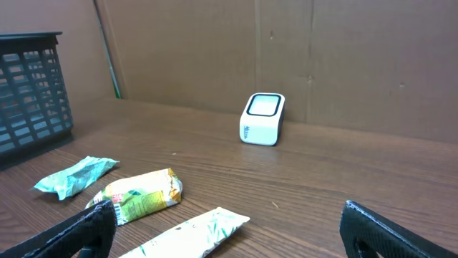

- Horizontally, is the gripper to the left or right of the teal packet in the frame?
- right
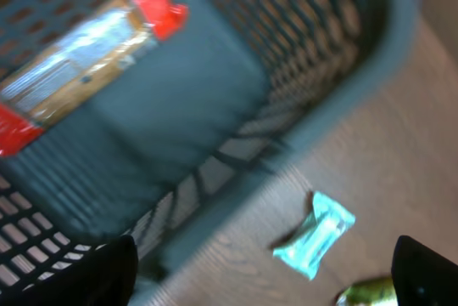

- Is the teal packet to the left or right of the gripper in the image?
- right
